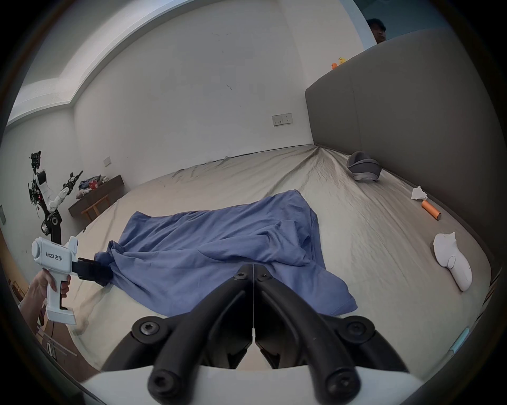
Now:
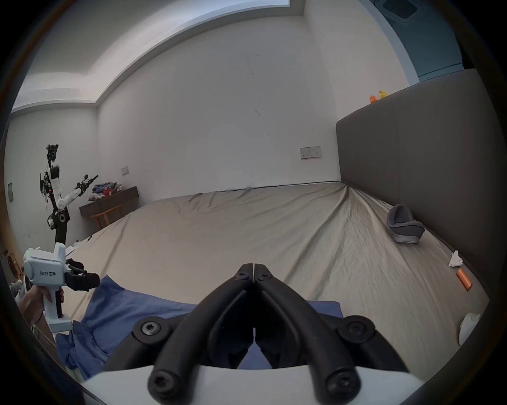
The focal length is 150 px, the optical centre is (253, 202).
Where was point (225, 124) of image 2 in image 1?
[199, 101]
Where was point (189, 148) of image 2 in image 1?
[167, 128]
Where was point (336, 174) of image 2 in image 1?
[308, 138]
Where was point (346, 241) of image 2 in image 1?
[308, 182]
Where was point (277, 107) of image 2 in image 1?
[247, 81]
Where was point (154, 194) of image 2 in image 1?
[138, 178]
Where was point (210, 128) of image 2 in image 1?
[185, 107]
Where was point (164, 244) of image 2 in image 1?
[154, 210]
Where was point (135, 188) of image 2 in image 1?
[119, 177]
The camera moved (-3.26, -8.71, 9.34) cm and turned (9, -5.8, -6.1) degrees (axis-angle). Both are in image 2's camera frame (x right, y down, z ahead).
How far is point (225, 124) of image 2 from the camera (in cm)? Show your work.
Match in image 1: (199, 101)
Lens distortion: too large to triangulate
Depth: about 116.8 cm
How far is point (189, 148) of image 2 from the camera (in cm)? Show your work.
Match in image 1: (167, 128)
Lens distortion: too large to triangulate
Depth: about 127.9 cm
